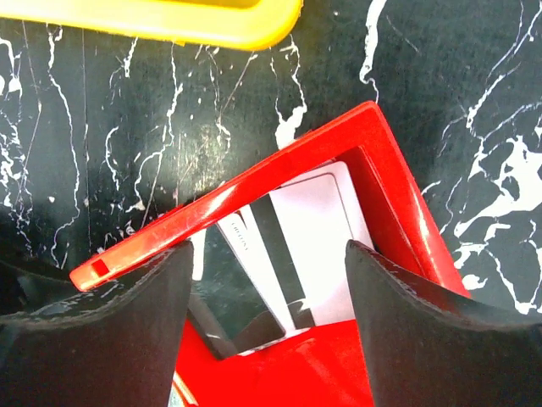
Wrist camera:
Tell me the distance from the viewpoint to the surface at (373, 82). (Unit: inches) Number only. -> 6.7
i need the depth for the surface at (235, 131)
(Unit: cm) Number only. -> 19.0
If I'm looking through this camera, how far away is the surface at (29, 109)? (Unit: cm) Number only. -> 20.8
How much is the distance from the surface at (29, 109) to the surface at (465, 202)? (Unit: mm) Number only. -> 268
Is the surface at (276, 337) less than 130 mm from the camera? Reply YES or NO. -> NO
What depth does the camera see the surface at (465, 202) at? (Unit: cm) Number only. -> 17.9
